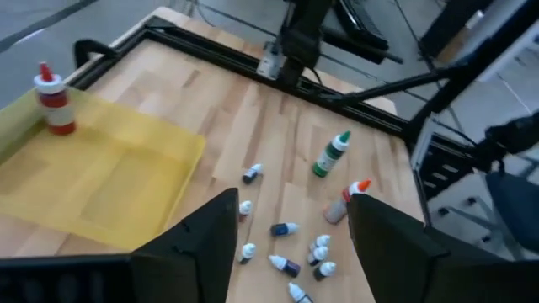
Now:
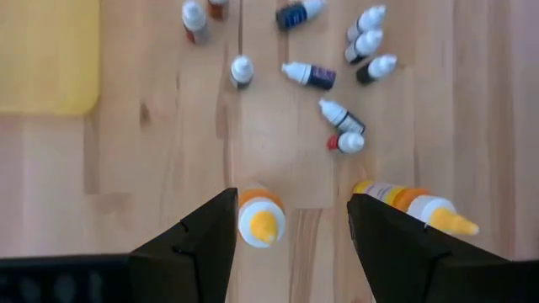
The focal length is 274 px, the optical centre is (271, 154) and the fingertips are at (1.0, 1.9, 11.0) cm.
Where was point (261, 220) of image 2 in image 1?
out of view
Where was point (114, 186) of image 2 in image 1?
out of view
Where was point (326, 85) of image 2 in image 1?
[294, 274]
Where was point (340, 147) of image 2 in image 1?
out of view
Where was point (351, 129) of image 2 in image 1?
out of view
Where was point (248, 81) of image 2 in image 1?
[249, 259]
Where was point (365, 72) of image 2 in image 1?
[318, 270]
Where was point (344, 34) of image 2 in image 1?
[308, 247]
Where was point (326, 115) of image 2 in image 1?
[291, 293]
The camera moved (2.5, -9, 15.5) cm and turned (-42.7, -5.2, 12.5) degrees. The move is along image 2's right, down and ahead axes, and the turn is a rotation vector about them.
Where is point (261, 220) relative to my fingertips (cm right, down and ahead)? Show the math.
Same point in image 1: out of view, so can't triangulate
Estimated depth ≈ 14.7 cm
Right of the camera = (x − centre x) × depth ÷ focal length = (261 − 271) × 14.7 ÷ 274 = -0.5 cm
Down from the camera = (y − centre y) × depth ÷ focal length = (220 − 154) × 14.7 ÷ 274 = 3.5 cm
From the fingertips = (right, down, depth) − fingertips = (-0.5, 3.5, 14.7) − (1.0, 1.9, 11.0) = (-1.5, 1.6, 3.7) cm
Between the fingers? no
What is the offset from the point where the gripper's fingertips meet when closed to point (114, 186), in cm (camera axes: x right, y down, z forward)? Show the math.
Same point in image 1: out of view, so can't triangulate
Estimated depth ≈ 23.0 cm
Right of the camera = (x − centre x) × depth ÷ focal length = (114 − 271) × 23.0 ÷ 274 = -13.2 cm
Down from the camera = (y − centre y) × depth ÷ focal length = (186 − 154) × 23.0 ÷ 274 = 2.7 cm
From the fingertips = (right, down, depth) − fingertips = (-13.2, 2.7, 23.0) − (1.0, 1.9, 11.0) = (-14.2, 0.8, 12.0) cm
Between the fingers? no
